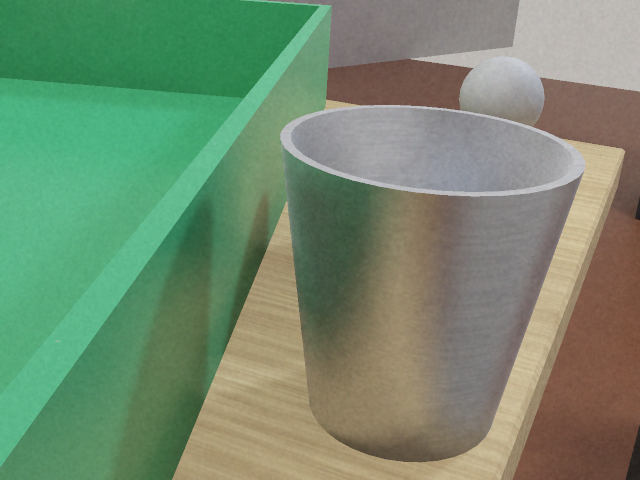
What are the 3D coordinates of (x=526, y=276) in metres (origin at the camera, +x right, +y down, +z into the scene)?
(0.055, 0.010, 0.217)

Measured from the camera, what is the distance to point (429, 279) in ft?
0.680

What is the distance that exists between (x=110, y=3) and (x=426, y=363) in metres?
0.473

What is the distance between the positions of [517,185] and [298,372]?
0.097m

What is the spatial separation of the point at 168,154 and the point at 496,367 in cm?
30.2

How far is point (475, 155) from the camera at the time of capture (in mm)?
269

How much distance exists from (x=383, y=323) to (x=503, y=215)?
44 millimetres

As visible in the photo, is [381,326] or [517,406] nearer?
[381,326]

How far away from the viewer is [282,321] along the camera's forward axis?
1.033 feet

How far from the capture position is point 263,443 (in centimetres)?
24.6

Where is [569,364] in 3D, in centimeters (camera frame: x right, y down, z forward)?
(53.4, 26.7, 174.5)

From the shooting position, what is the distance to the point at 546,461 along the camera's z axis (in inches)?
56.68

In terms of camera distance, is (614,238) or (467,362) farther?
(614,238)

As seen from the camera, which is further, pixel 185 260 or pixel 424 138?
pixel 424 138

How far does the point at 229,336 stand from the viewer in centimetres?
29.9

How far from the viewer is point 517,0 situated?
207.64 inches

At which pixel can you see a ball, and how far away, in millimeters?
(503, 90), 529 millimeters

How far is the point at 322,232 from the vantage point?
8.49 inches
